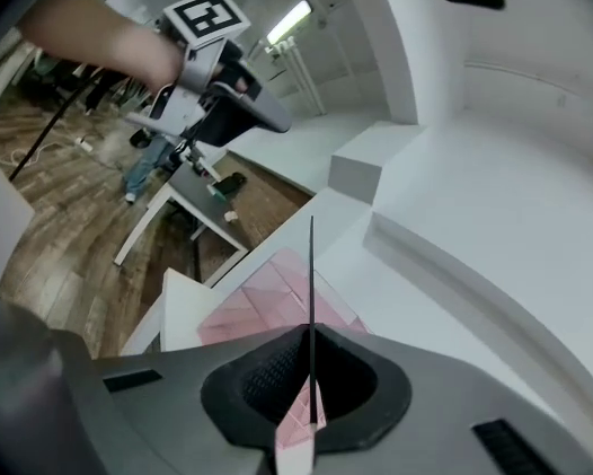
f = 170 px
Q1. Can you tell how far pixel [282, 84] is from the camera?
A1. Roughly 3.116 metres

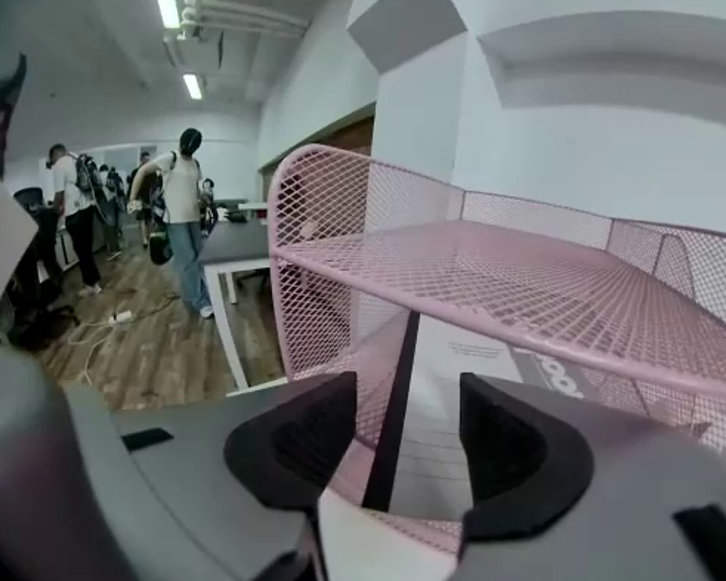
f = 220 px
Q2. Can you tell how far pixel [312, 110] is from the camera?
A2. Roughly 1.393 metres

